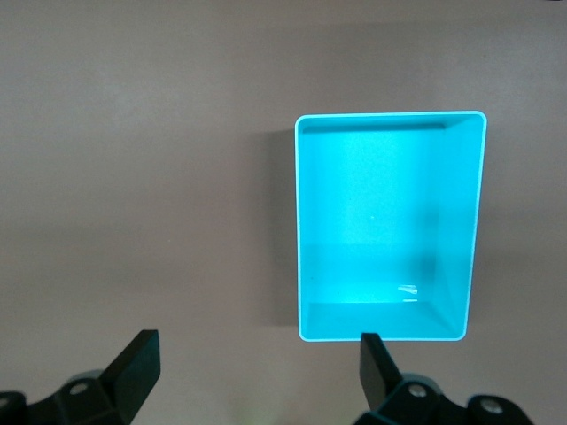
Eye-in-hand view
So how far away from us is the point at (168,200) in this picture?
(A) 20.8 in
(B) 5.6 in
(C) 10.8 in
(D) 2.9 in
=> (A)
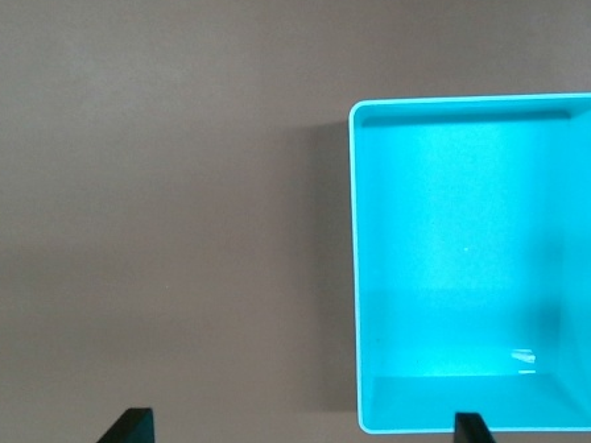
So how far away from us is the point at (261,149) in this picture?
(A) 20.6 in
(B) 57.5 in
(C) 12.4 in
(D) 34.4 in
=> (A)
